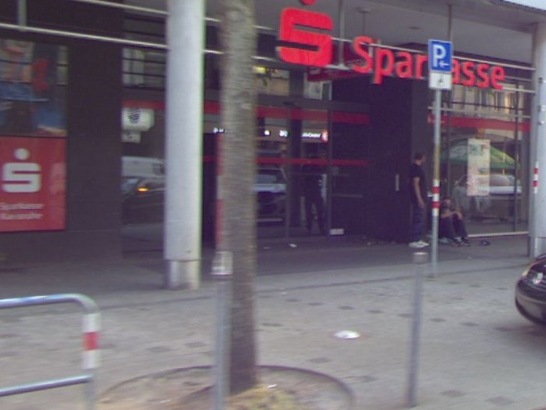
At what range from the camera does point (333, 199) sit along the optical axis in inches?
686

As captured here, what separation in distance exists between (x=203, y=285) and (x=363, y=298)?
6.57 ft

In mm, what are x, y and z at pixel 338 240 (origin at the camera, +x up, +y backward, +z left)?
(-671, -15290, -1307)

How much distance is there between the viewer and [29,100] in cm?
1159

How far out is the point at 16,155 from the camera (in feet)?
38.0

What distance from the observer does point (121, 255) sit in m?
12.6

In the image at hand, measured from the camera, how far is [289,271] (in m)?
11.0

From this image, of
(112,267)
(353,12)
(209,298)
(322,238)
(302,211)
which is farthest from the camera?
(302,211)

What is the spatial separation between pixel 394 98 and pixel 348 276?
19.6 feet

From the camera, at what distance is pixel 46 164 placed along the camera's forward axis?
1174cm

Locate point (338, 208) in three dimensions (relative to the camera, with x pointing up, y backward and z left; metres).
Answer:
(-0.07, -17.18, -1.47)

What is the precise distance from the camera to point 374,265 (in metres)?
11.8

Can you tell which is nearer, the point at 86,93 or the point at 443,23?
the point at 86,93

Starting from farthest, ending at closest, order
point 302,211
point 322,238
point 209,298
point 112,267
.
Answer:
1. point 302,211
2. point 322,238
3. point 112,267
4. point 209,298

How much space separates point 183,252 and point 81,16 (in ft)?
12.6

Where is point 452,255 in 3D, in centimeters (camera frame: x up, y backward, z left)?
(-84, -1298, -304)

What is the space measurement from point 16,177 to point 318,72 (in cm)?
479

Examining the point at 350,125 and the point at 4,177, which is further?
the point at 350,125

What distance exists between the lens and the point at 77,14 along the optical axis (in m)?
11.8

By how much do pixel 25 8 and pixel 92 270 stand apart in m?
3.60

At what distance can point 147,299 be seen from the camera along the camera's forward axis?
9028 millimetres

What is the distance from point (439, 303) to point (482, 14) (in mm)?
6119

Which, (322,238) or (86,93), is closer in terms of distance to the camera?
(86,93)
